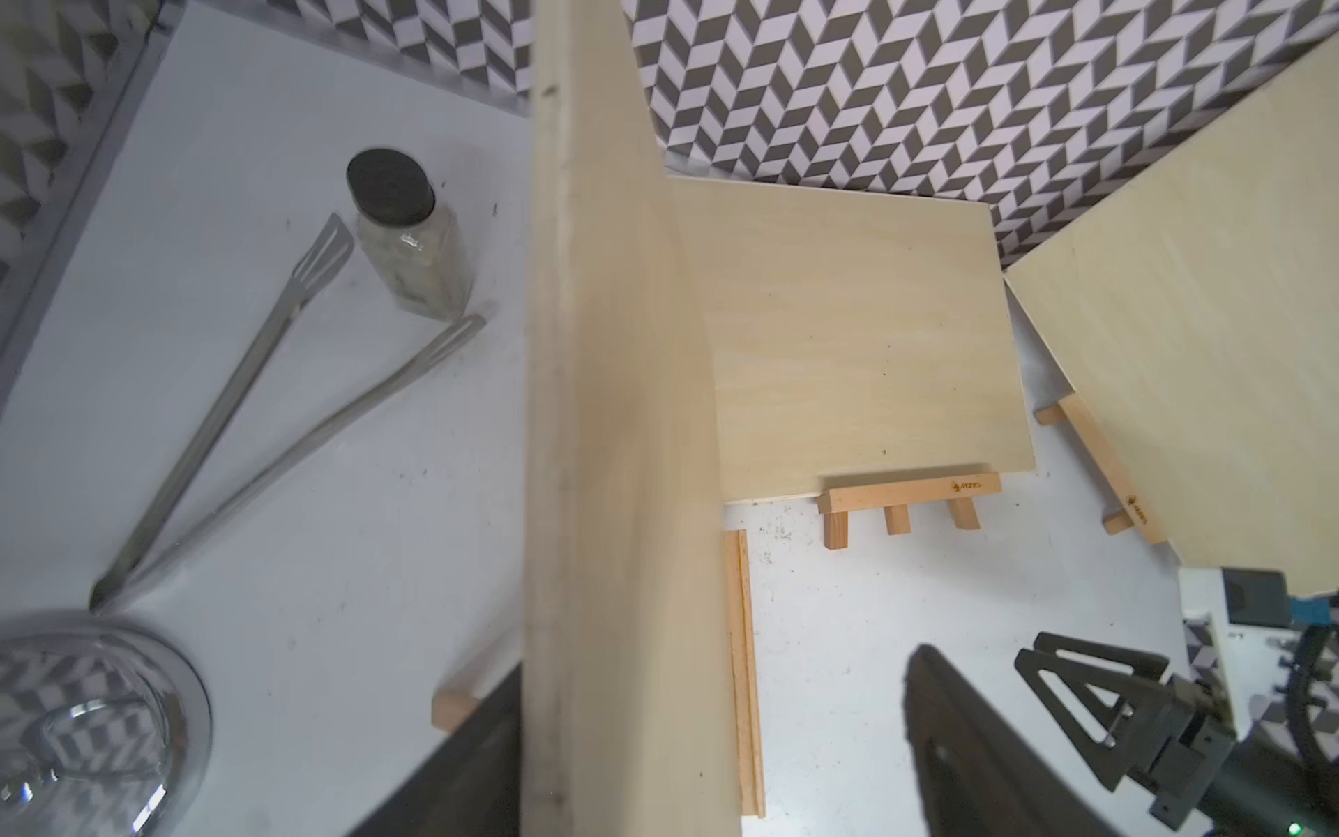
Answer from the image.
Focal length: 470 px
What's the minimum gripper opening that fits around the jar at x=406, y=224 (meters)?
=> 0.06
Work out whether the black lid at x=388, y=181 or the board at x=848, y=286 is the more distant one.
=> board
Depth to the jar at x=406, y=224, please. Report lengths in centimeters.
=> 31
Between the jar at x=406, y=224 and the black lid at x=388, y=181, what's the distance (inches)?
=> 1
